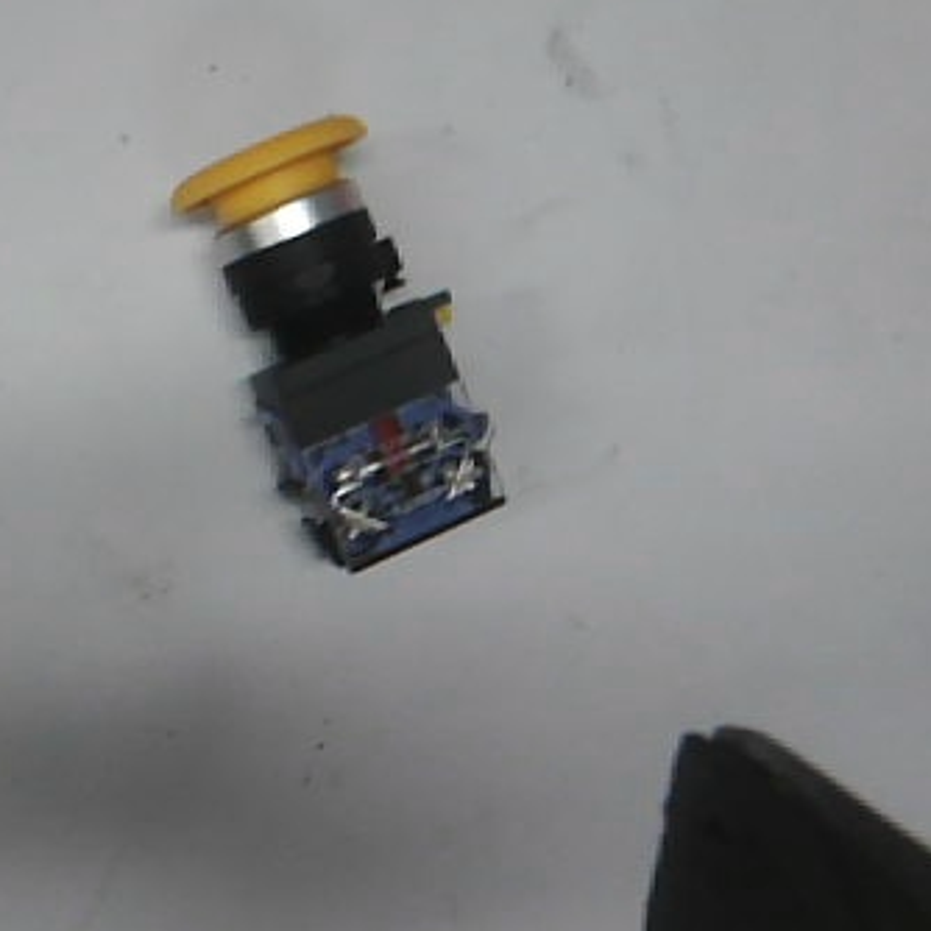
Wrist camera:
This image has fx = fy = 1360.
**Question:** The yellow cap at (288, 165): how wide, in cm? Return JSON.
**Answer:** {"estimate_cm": 1.1}

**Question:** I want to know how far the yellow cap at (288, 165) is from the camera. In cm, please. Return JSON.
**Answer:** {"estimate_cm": 24.1}

